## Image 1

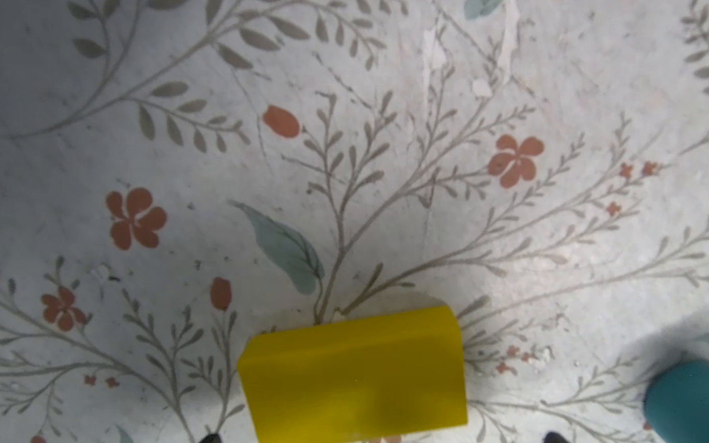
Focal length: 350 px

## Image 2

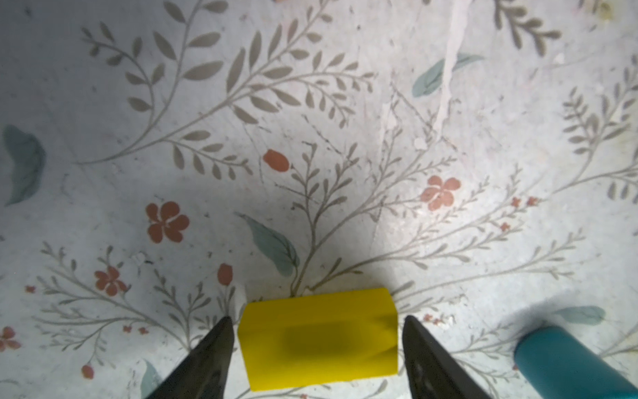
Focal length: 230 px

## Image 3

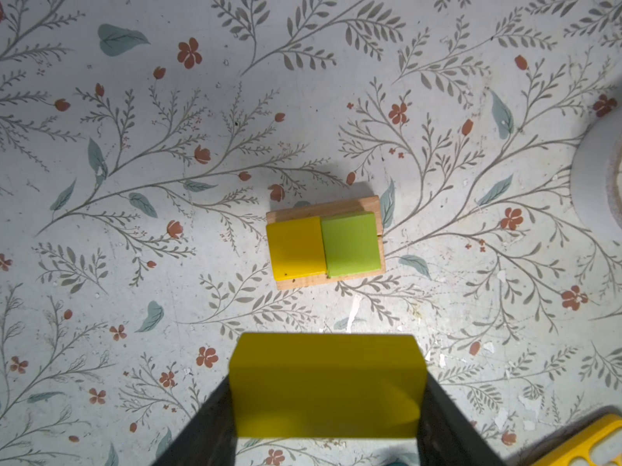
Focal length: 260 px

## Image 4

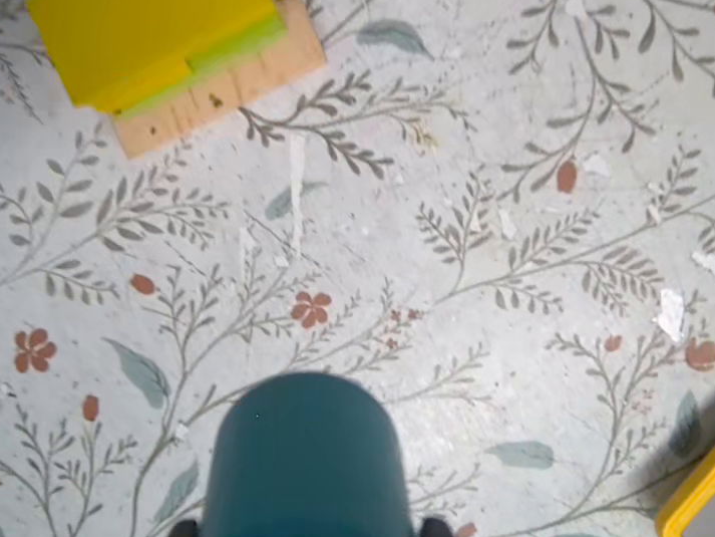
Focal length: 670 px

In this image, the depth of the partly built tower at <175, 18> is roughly 0.171 m.
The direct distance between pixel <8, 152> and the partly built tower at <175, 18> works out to 0.102 m.
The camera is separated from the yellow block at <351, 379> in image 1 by 0.092 m.
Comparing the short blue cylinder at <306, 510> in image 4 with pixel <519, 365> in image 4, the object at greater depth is pixel <519, 365> in image 4.
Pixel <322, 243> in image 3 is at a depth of 0.144 m.
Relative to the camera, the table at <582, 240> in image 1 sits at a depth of 0.096 m.
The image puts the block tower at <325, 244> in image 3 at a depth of 0.144 m.
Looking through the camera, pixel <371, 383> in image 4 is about 0.261 m away.
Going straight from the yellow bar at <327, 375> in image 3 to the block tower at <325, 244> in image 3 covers 0.073 m.
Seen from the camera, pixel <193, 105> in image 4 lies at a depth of 0.219 m.
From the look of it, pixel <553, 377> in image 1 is 0.105 m from the camera.
